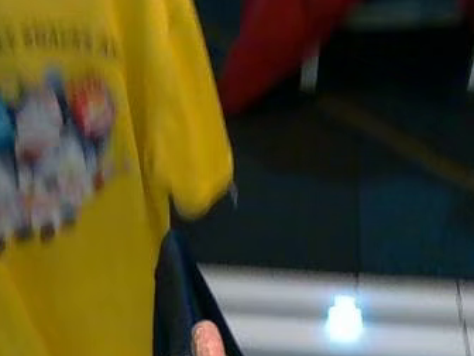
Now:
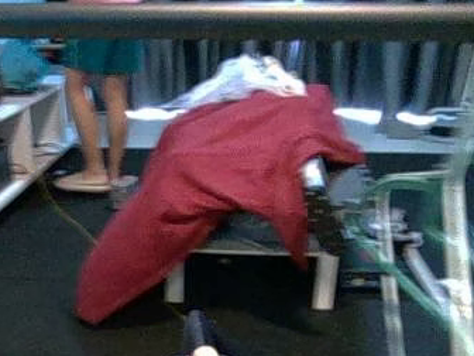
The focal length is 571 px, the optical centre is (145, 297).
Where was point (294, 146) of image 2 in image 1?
out of view
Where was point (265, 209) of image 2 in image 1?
out of view
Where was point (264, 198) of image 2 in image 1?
out of view
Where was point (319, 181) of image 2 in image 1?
out of view
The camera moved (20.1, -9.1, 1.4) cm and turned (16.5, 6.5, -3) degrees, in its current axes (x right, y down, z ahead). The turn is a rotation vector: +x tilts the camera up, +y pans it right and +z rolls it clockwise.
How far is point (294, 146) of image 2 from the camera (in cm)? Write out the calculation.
Same point in image 1: out of view, so can't triangulate
Estimated depth ~ 141.3 cm
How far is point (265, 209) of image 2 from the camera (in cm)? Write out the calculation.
Same point in image 1: out of view, so can't triangulate
Estimated depth ~ 135.3 cm
